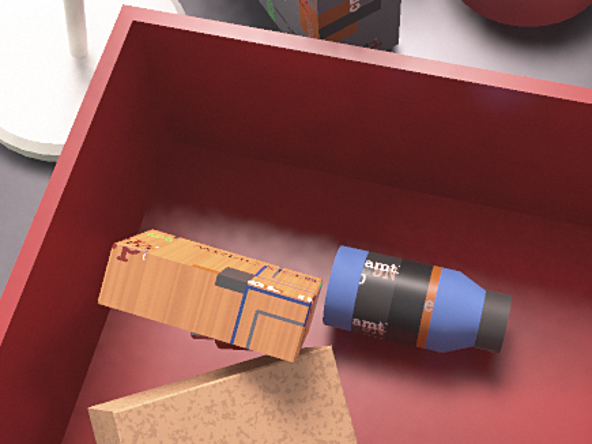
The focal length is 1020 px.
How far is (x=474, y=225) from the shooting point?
56.9 cm

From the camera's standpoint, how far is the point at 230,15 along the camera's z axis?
25.44 inches

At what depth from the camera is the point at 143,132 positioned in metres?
0.55

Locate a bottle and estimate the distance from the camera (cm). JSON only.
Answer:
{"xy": [413, 303], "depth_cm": 50.7}

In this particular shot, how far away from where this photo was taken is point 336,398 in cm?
42.4

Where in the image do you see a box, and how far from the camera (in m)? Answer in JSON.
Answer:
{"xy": [211, 293], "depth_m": 0.402}

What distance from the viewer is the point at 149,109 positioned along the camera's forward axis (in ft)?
1.81

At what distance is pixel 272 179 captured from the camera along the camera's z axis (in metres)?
0.59

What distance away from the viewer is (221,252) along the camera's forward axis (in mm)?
457

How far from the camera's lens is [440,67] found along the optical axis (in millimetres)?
477
